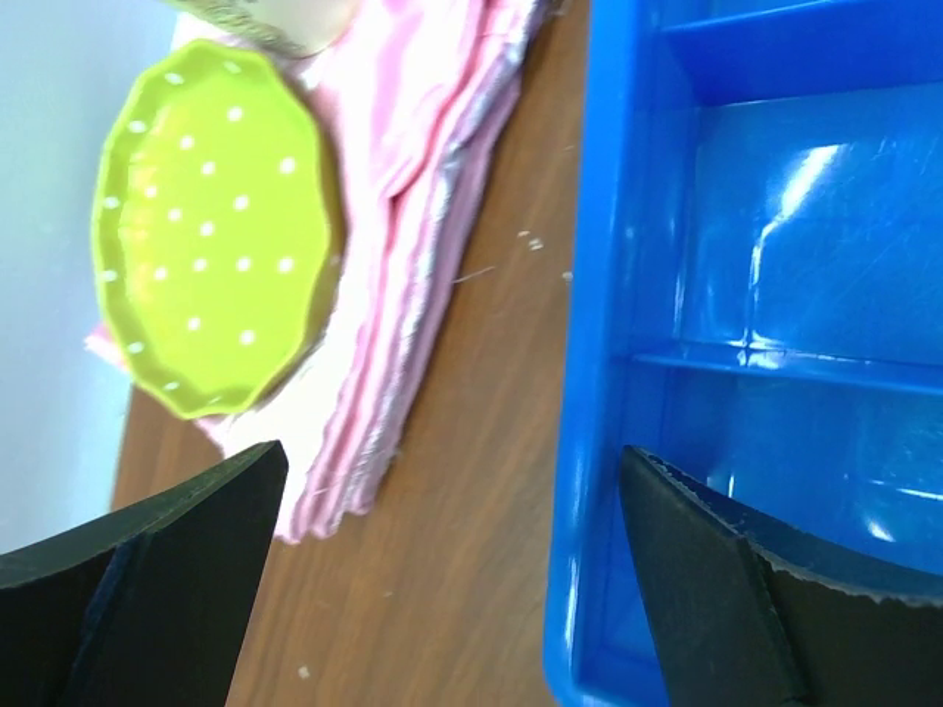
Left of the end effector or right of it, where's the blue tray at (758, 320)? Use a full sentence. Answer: To bring the tool in line with the blue tray, nudge it right.
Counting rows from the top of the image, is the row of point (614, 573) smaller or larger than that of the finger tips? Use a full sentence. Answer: The row number is larger for point (614, 573).
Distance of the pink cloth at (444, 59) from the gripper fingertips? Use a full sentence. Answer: The distance from the fingertips to the pink cloth at (444, 59) is 15.1 centimeters.
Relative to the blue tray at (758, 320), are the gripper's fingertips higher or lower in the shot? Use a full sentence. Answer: The gripper's fingertips are lower in the shot.
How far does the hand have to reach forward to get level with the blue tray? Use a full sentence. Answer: The remaining forward travel before the fingers are even with the blue tray is 5.1 centimeters.
